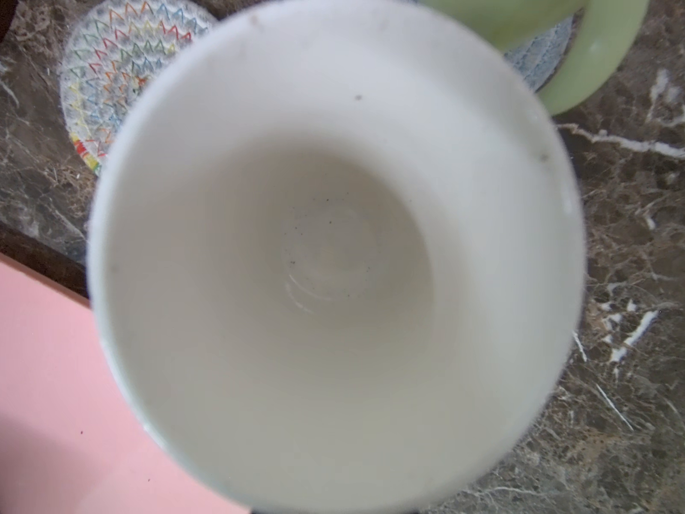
Operator: Tell me the distance between the camera and the spot at (609, 131). Give it in centimeters.
Robot: about 17.1 cm
Operator: I want to know how far the spot at (289, 428) is from the camera. Give it in centimeters.
Robot: about 6.8 cm
Operator: Which is at a greater distance from the camera, the spot at (627, 34) or the spot at (47, 237)?
Robot: the spot at (47, 237)
